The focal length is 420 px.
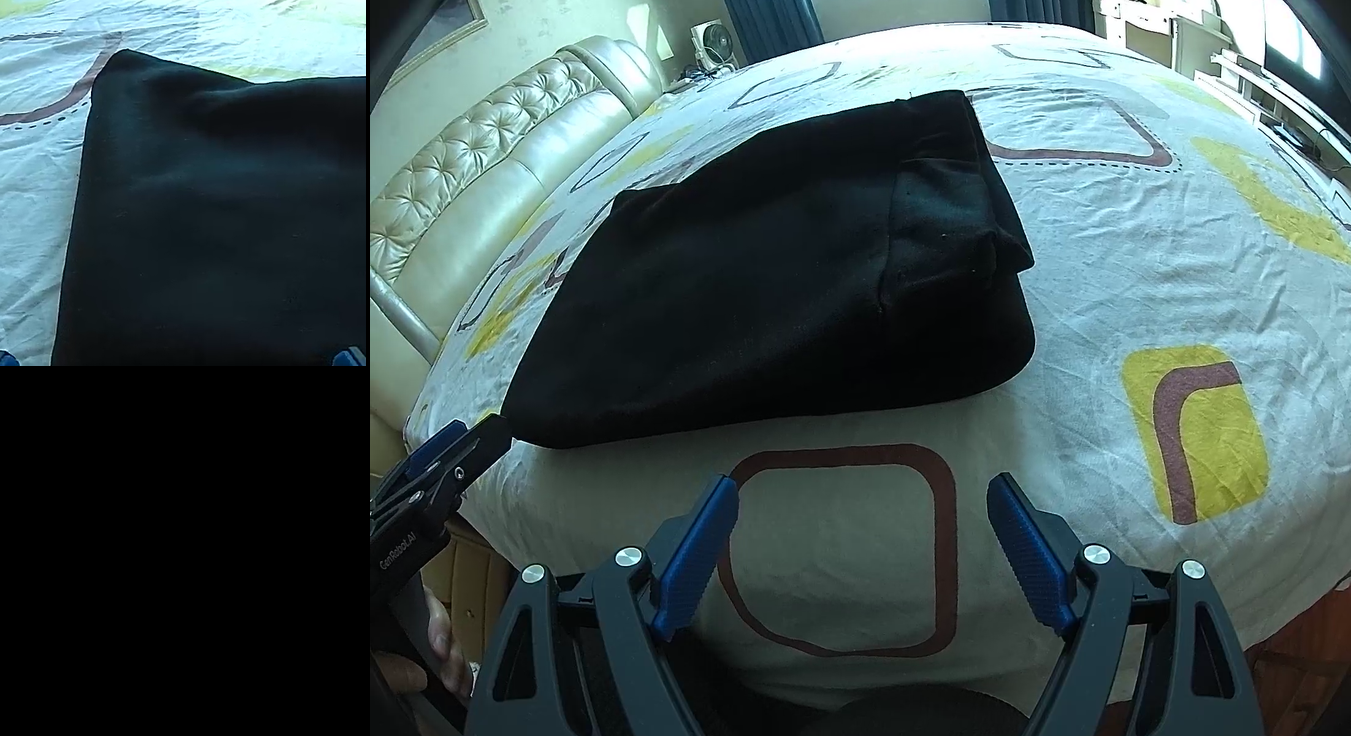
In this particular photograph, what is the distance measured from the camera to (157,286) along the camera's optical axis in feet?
0.571

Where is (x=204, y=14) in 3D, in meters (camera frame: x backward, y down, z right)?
(-0.563, -0.244, 0.030)

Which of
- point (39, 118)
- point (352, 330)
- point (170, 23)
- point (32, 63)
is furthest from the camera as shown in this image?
point (170, 23)

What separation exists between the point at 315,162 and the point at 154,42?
292mm

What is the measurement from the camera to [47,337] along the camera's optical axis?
0.593 ft

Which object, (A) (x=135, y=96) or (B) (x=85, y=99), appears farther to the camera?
(B) (x=85, y=99)

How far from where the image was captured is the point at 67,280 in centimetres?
17.9

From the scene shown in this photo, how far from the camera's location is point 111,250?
0.187 meters

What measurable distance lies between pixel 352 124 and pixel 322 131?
2.4cm

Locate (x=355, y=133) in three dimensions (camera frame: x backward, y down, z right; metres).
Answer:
(-0.265, -0.036, 0.117)

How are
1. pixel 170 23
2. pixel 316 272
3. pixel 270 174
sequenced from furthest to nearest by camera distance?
pixel 170 23 > pixel 270 174 > pixel 316 272

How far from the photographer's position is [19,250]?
0.223 metres

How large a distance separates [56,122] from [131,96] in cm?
7.8

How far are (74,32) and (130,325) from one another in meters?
0.437

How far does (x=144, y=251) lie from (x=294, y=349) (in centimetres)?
8.0

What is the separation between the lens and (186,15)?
0.556 metres

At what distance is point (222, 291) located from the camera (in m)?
0.173

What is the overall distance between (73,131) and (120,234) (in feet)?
0.489

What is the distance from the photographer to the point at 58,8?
0.594 meters

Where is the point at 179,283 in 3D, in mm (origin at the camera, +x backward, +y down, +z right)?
(-176, 43, -1)

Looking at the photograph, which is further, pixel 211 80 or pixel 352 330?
pixel 211 80

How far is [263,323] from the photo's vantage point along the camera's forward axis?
0.161 meters

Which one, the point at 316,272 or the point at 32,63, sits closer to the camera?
the point at 316,272
